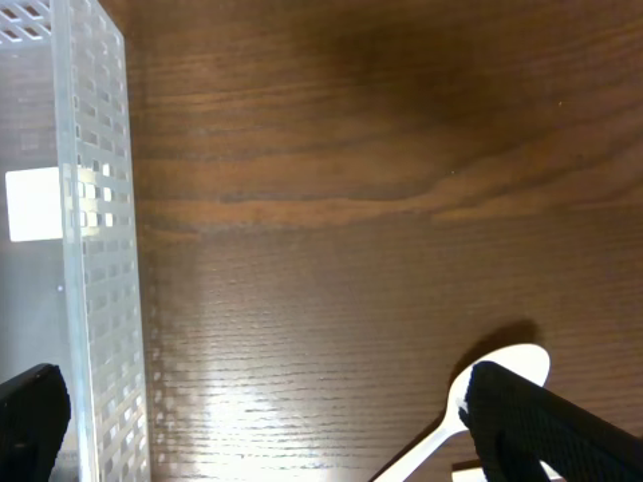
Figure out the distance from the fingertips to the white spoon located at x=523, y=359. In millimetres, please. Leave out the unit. 207
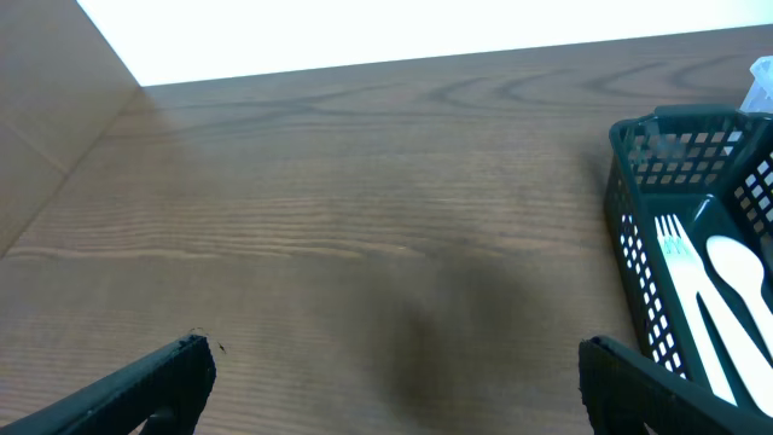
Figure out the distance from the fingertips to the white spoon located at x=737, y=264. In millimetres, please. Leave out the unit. 363
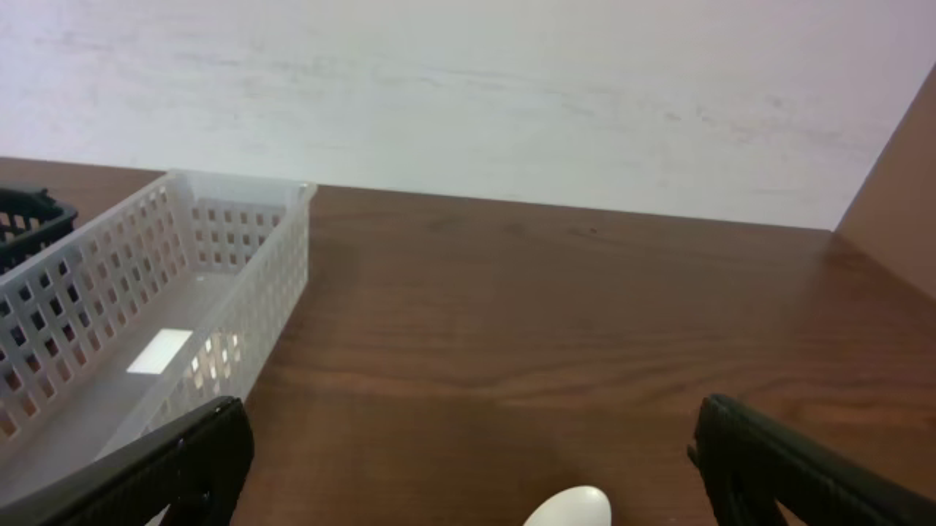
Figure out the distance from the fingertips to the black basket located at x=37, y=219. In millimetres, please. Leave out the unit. 376
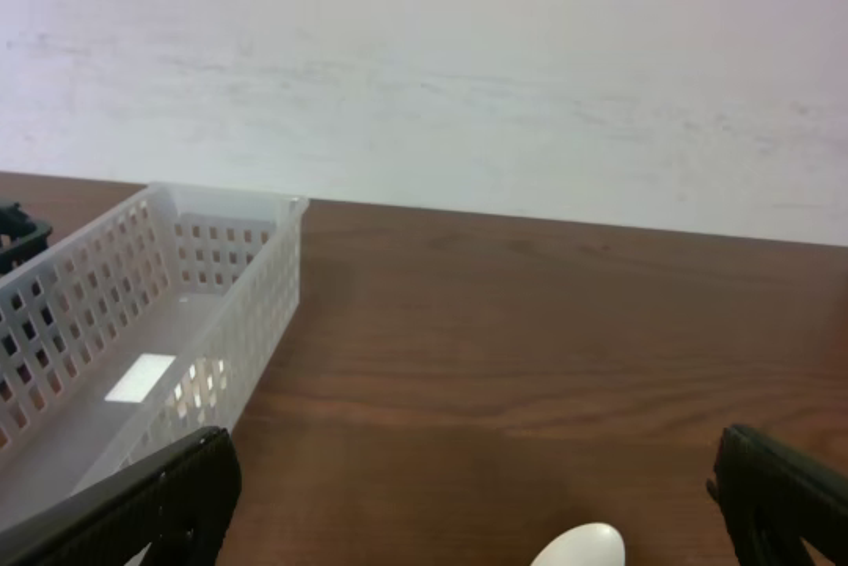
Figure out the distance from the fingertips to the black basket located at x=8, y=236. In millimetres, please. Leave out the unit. 376
